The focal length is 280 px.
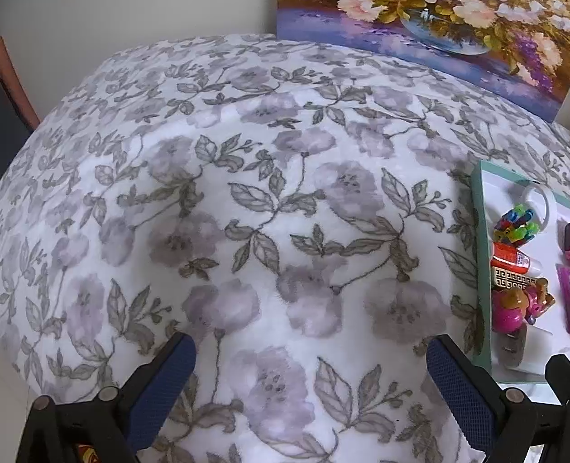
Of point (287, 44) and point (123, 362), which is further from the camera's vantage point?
point (287, 44)

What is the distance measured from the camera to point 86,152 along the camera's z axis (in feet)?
1.087

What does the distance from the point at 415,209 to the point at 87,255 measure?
346mm

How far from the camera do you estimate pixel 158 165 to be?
0.976 feet

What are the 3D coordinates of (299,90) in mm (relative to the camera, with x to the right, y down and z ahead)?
(16, -183, 329)

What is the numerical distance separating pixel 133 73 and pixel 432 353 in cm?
64.0

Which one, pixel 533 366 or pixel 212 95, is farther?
pixel 212 95

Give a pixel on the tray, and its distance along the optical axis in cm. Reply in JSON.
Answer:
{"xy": [481, 251], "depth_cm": 21.1}

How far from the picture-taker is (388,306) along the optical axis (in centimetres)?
20.8

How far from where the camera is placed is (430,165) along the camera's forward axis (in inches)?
10.93

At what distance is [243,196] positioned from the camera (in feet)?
0.877

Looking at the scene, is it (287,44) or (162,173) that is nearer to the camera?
(162,173)

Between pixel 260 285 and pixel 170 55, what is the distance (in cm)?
53.0

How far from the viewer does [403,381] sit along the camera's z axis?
0.581 ft

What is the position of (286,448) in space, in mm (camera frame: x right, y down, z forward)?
(-2, 158, 158)

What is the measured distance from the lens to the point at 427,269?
0.221 m

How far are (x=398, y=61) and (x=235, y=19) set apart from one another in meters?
0.358

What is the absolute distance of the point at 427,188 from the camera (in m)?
0.263
